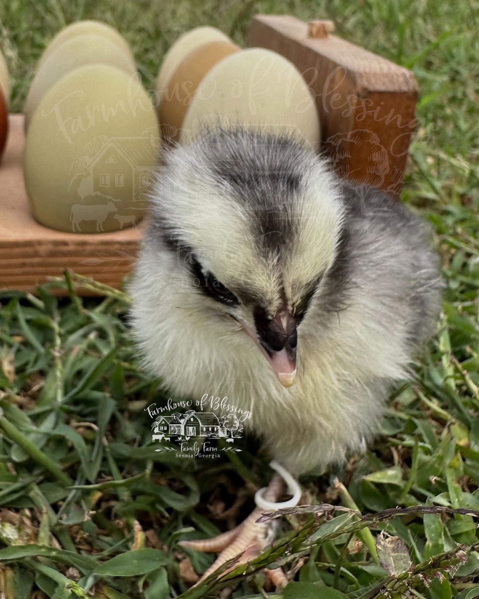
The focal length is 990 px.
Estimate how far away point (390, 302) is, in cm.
26.1
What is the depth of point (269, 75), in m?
0.304
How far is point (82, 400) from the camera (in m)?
0.294
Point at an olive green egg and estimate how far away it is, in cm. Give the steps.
Position in the image: (92, 152)
Opposite edges: (77, 232), (107, 66)
Size in pixels = √((107 - 77)² + (232 - 66)²) = 169 px
Actual size ≈ 5.4 cm
Distance = focal length · actual size / size in pixels = 990 · 5.4 / 169 = 31.6 cm
